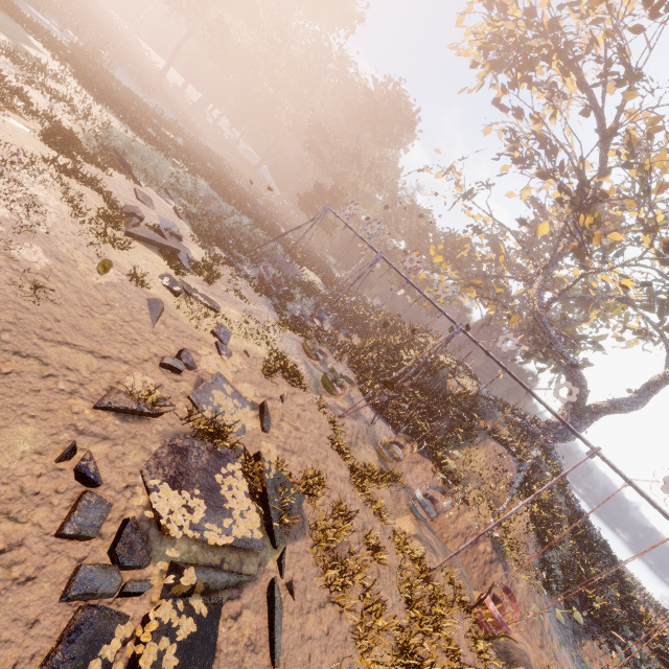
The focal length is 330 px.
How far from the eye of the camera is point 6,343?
5516mm

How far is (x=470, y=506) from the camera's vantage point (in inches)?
611

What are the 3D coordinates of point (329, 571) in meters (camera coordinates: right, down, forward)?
(-0.10, 5.16, 7.29)

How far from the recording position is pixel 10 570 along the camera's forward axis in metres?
3.78

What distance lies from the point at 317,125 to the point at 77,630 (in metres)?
59.3

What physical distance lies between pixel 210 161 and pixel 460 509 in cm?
4323

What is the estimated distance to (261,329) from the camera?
1484cm

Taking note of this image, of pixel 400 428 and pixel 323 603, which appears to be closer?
pixel 323 603

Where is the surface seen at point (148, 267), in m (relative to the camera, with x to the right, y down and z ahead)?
(-6.35, -2.31, 11.45)

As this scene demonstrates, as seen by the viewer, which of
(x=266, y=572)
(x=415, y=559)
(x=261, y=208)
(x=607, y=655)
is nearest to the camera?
(x=266, y=572)

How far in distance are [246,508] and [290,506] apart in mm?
1459

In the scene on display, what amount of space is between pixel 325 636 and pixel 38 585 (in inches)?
185

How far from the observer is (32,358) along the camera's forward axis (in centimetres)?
575

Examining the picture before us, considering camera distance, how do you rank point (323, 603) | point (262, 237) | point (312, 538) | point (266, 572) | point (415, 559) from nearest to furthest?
point (266, 572) < point (323, 603) < point (312, 538) < point (415, 559) < point (262, 237)

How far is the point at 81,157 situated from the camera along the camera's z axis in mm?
14023

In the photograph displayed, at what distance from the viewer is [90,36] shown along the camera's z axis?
1400 inches

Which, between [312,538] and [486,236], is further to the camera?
[486,236]

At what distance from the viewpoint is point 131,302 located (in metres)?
9.19

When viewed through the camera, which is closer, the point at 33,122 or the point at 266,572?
the point at 266,572

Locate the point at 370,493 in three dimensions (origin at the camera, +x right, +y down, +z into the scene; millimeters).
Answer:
(1136, 5023, 10539)

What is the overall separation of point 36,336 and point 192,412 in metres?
3.20

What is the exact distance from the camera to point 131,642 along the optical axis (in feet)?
13.3

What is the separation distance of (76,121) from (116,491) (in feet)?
59.7
